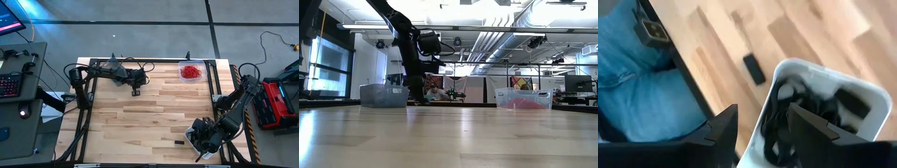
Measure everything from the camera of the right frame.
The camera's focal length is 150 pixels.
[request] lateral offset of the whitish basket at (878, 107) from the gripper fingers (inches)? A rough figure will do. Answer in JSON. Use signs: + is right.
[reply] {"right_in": 6}
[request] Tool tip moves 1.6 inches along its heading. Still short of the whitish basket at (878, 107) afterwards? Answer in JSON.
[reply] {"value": true}
